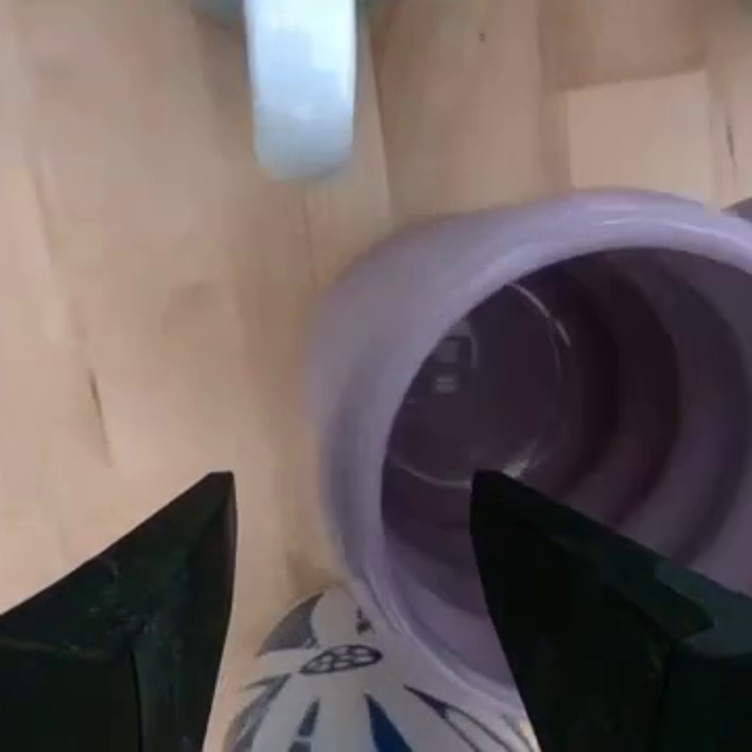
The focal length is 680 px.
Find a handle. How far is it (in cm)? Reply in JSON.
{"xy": [306, 34], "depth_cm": 8.8}
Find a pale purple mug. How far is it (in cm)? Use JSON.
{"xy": [592, 341], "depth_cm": 17.8}
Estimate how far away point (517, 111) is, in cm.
18.5
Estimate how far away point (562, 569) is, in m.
0.077
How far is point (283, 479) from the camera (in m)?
0.201
